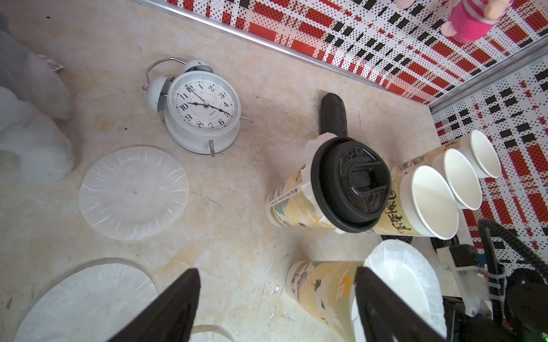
Operator: What is the depth gap between the gripper fingertips and the capped cup at (x=290, y=204), along the approach direction only? Give it in cm.
Robot: Approx. 12.8 centimeters.
Operator: gripper axis vs the capped cup at (x=290, y=204): inside 4 centimeters? Return a boolean.
Robot: false
